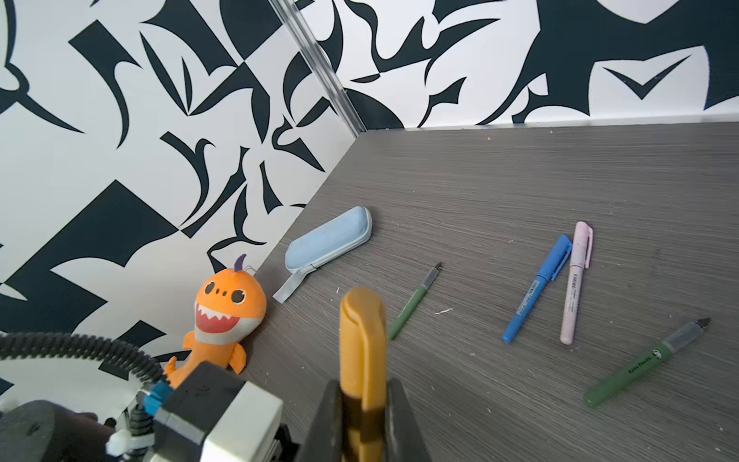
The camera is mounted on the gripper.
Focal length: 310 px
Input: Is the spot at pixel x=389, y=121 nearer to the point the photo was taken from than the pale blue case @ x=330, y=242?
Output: nope
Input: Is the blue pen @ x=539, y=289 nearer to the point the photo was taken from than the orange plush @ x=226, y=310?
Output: yep
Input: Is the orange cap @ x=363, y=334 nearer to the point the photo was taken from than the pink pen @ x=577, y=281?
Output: yep
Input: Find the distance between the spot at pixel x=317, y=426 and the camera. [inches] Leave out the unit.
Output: 3.0
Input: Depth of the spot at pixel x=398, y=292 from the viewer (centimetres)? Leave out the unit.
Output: 46.6
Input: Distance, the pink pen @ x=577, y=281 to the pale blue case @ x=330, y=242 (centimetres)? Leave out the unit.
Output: 36.4
